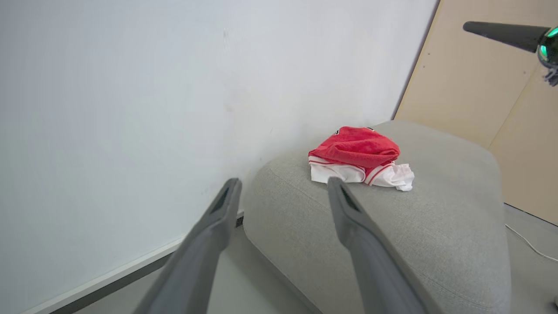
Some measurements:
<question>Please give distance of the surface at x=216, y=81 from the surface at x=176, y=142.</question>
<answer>0.165 m.</answer>
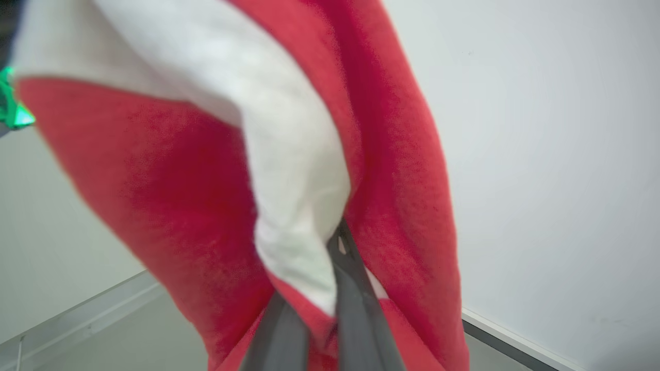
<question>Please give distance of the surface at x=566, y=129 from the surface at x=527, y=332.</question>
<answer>0.426 m.</answer>
